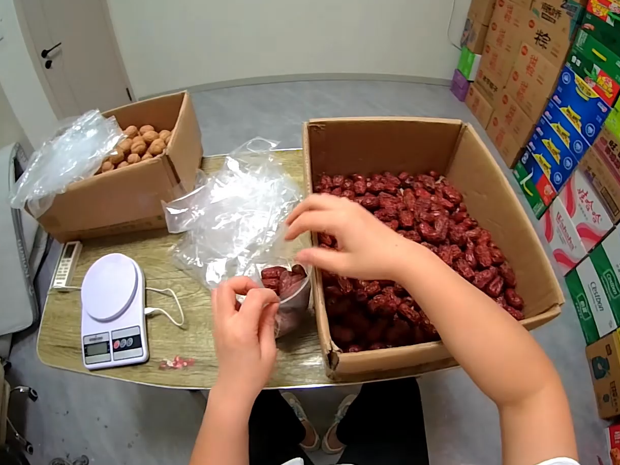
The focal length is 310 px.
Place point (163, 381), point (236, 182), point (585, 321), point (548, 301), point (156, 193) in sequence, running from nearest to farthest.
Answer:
point (548, 301) < point (163, 381) < point (156, 193) < point (236, 182) < point (585, 321)

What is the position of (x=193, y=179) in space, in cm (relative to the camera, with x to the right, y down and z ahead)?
(-23.0, -10.4, 57.8)

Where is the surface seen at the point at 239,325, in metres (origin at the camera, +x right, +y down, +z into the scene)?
(-0.071, 0.090, 0.294)

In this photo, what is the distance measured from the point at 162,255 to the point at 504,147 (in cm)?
216.4

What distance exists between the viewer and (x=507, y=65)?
156.9cm

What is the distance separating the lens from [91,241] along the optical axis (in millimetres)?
597

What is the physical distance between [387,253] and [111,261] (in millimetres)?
522

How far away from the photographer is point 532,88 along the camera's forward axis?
140.2cm

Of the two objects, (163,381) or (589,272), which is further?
(589,272)

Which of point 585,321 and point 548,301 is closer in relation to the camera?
point 548,301

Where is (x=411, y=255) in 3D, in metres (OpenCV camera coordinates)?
(0.101, 0.023, 0.299)

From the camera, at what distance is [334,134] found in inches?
23.02

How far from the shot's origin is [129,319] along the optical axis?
47.5cm

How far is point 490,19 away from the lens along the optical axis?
1.681 meters

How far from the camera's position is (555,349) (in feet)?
3.768

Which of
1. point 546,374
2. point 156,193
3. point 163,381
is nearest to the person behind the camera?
point 546,374

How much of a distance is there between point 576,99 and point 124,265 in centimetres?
194.9

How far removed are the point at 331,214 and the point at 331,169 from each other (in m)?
0.350

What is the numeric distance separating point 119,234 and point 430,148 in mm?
694

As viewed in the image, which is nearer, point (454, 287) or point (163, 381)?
point (454, 287)

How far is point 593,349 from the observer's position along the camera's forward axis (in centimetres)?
92.5

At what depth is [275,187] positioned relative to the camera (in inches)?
24.40

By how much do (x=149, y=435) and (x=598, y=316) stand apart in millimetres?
2118
